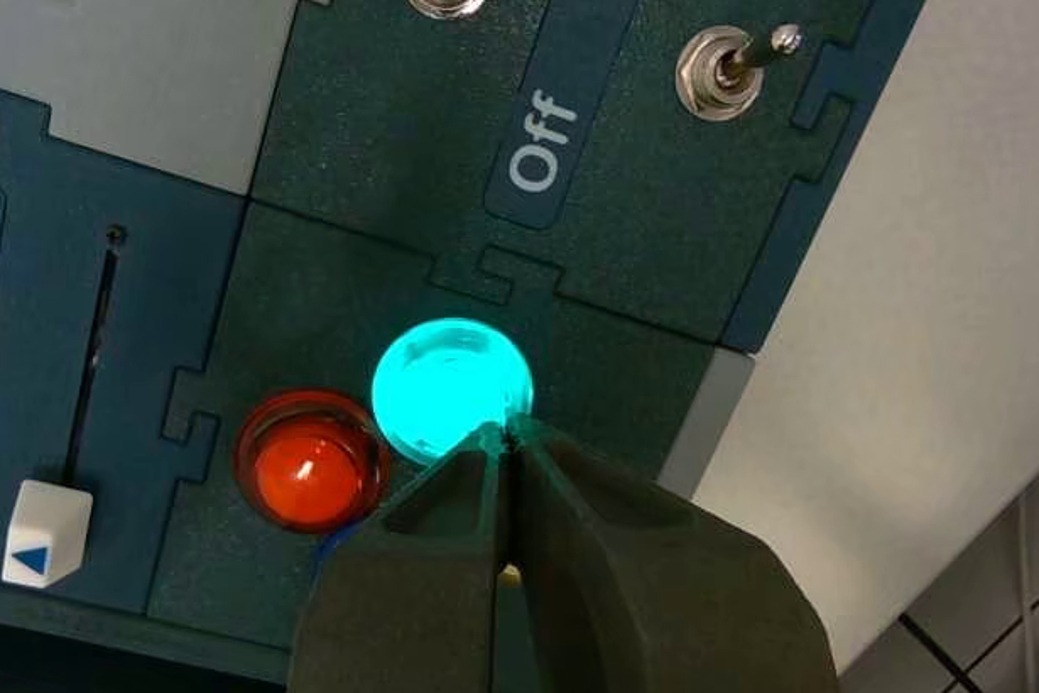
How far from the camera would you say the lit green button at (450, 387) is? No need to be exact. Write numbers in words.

fourteen centimetres

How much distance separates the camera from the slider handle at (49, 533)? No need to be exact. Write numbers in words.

fourteen centimetres

